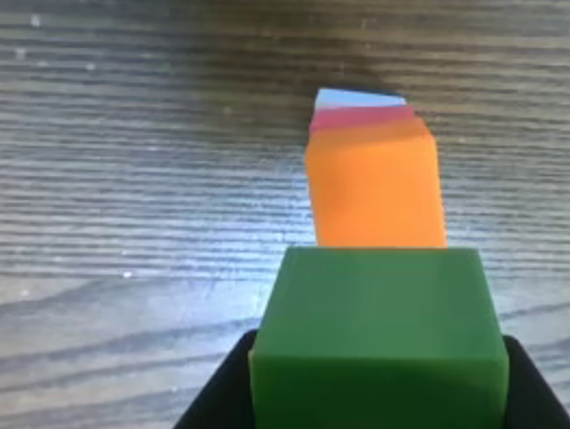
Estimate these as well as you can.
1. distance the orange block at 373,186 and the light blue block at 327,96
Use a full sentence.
The orange block at 373,186 and the light blue block at 327,96 sit about 6.0 cm from each other.
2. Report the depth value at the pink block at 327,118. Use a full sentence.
Seen from the camera, the pink block at 327,118 lies at a depth of 17.8 cm.
